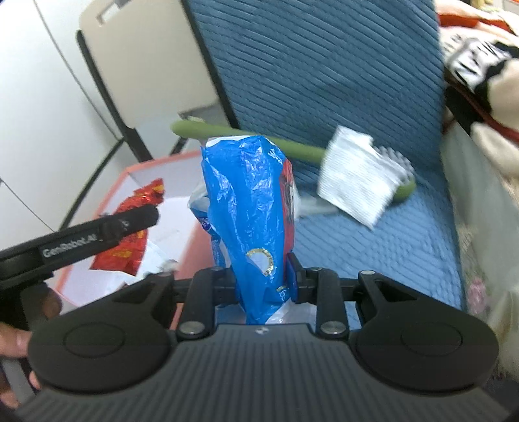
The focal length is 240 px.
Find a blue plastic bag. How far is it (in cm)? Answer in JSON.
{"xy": [249, 211], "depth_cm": 11.8}
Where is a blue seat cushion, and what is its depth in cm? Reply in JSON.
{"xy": [372, 246], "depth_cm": 32.2}
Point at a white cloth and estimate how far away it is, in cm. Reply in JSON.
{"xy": [353, 179], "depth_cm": 34.4}
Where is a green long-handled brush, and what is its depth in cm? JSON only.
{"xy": [216, 130], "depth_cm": 39.7}
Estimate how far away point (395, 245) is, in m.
0.310
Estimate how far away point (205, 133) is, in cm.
39.5
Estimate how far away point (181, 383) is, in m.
0.034
